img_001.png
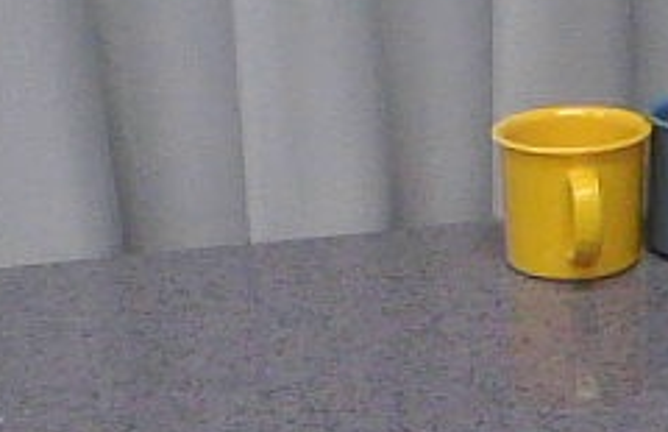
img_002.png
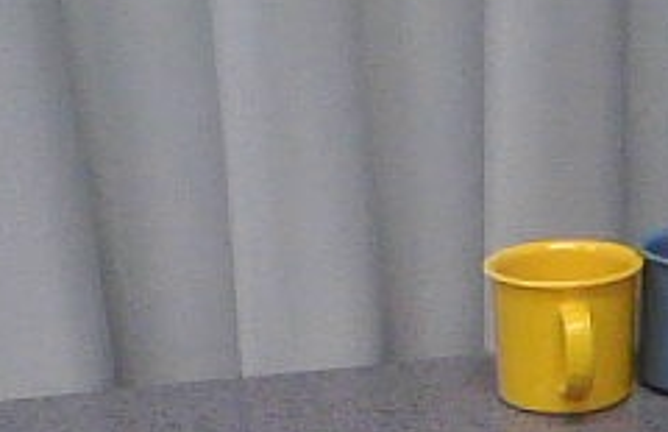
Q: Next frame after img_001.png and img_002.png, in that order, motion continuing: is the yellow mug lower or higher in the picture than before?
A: Lower.
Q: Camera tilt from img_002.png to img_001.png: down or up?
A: Down.
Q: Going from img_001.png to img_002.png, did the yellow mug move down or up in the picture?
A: Down.
